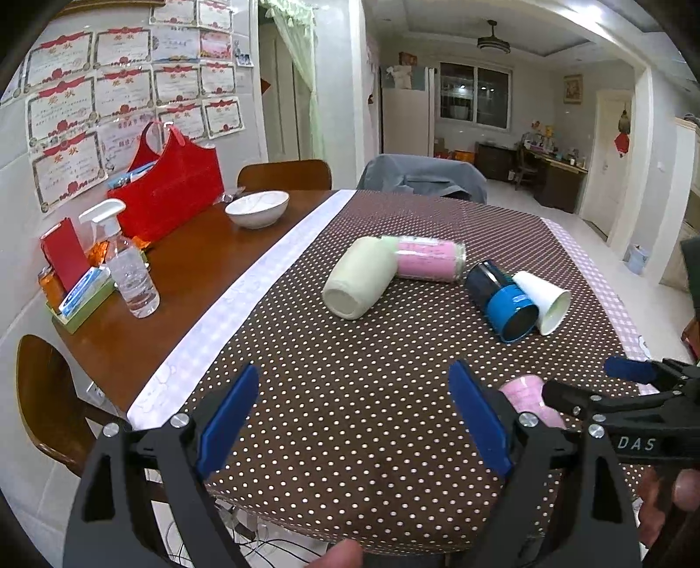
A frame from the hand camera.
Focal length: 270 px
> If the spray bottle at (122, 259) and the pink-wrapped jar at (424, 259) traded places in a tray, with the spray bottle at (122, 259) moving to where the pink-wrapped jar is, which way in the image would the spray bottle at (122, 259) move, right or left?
Right
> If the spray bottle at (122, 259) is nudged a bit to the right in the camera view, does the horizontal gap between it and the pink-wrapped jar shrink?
Yes
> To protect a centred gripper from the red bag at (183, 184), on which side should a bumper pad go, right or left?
Left
